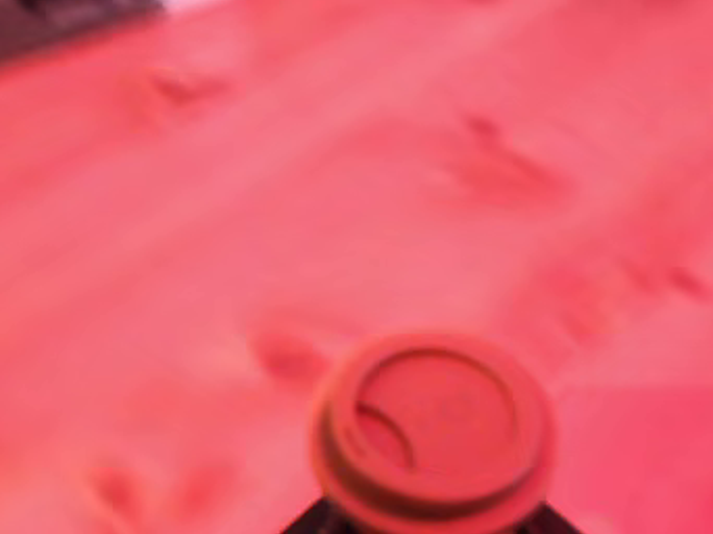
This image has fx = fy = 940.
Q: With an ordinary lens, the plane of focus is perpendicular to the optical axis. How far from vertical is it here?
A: Approximately 46 deg
